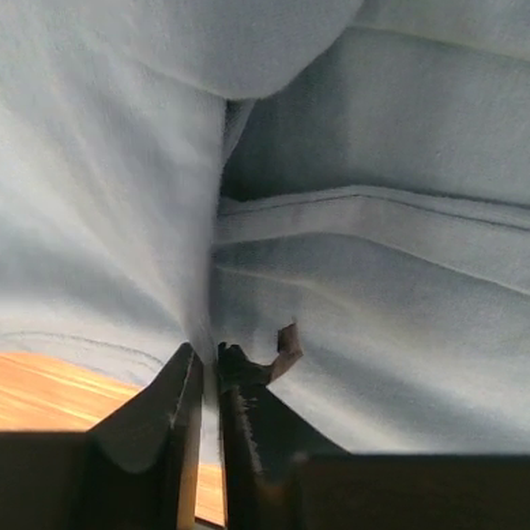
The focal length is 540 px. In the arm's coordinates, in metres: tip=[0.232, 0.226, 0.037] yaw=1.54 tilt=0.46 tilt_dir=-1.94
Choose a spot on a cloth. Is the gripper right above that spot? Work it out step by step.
Cloth: at (12, 141)
Spot straight below the gripper: (210, 351)
Offset right in the picture ≈ -0.066 m
Offset up in the picture ≈ 0.045 m
Picture right, in the arm's axes = (cos(yaw), sin(yaw)) = (cos(1.54), sin(1.54)) = (0.031, 1.000)
Picture up, in the arm's axes = (-sin(yaw), cos(yaw)) = (-1.000, 0.031)
Move = offset right × picture right + offset up × picture up = -0.066 × (0.031, 1.000) + 0.045 × (-1.000, 0.031) = (-0.047, -0.065) m
New position = tip + move = (0.232, 0.226) + (-0.047, -0.065) = (0.185, 0.161) m
Length of the move = √((-0.047)² + (-0.065)²) = 0.080 m
Lined up (within 0.02 m)? 0.080 ≥ 0.02, so no
